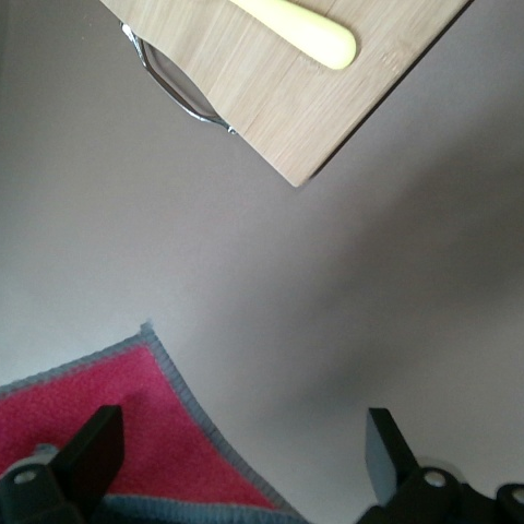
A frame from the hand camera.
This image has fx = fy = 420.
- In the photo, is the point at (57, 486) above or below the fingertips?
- Below
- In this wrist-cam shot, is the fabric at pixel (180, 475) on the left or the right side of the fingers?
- Left
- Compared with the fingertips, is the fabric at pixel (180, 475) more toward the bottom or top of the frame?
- Bottom
